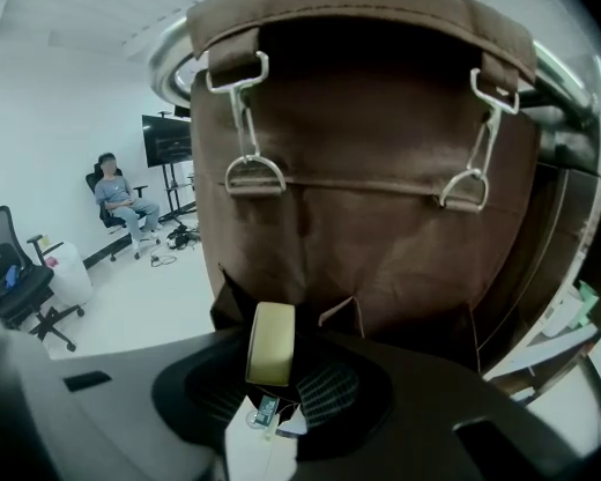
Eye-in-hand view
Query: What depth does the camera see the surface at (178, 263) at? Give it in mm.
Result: ~1806 mm.
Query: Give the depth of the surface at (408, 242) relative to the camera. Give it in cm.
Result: ~10.1 cm.
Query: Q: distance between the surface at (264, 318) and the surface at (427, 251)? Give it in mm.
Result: ~109 mm.
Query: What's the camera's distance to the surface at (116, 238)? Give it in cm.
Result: ~182.2 cm.
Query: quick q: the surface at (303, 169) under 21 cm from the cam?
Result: Yes.
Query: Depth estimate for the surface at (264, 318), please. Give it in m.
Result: ~0.092 m.
